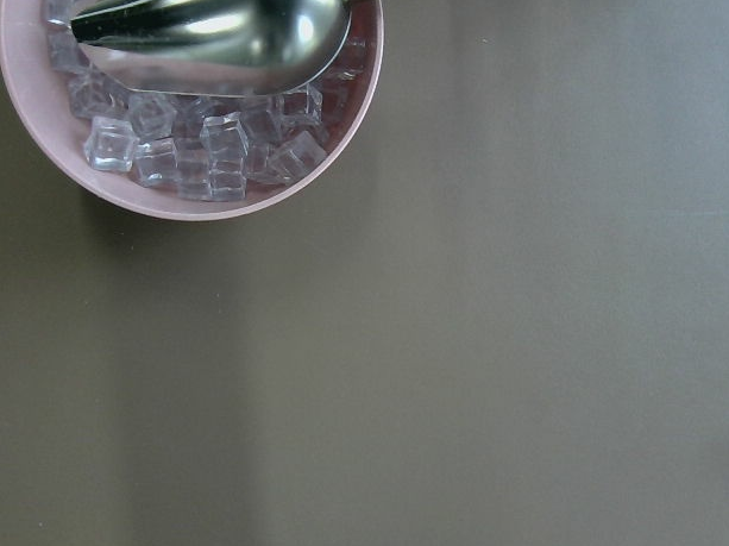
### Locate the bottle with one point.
Bottle not visible.

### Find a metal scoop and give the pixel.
(208,17)

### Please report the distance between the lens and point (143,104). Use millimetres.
~319 millimeters.

